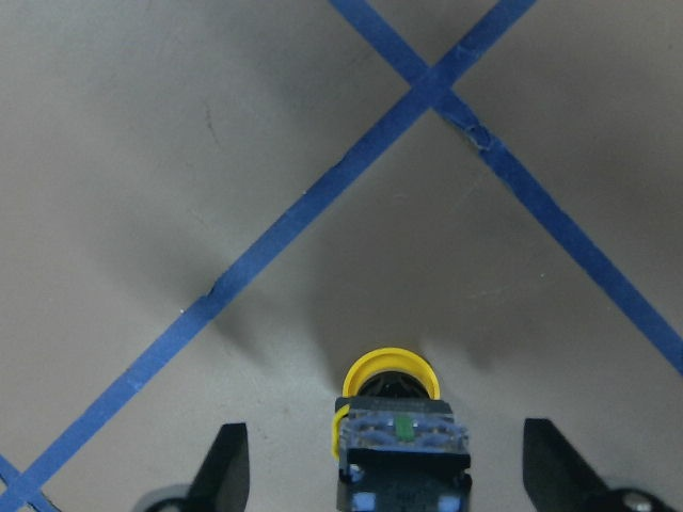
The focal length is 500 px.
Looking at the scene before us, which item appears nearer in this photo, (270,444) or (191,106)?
(191,106)

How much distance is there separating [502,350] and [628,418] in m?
0.061

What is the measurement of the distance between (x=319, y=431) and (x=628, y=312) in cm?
13.6

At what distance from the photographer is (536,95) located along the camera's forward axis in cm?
18.8

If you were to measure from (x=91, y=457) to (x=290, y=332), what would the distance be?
10.7cm

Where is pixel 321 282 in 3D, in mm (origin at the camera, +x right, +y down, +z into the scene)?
(-11, 11, 202)

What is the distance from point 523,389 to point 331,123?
0.437 ft

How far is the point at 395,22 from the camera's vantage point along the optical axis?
185 mm

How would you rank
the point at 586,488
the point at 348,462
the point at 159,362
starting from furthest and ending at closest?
1. the point at 159,362
2. the point at 348,462
3. the point at 586,488

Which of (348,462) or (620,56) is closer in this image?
(348,462)

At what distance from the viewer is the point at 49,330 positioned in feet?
0.684

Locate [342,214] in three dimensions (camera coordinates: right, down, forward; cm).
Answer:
(-0.3, -1.6, 19.7)

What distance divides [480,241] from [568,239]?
0.034 m

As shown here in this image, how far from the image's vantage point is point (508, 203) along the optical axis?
0.637 feet

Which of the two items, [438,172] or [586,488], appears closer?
[586,488]

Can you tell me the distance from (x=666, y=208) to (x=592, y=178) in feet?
0.102

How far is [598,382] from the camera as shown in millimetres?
205

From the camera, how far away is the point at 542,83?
7.36 inches

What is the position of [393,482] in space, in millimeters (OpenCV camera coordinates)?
(12, 65, 142)

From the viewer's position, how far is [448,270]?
19.9cm

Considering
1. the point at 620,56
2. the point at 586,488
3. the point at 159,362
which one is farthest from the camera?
the point at 159,362

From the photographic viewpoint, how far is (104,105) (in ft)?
0.633

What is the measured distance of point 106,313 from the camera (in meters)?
0.207
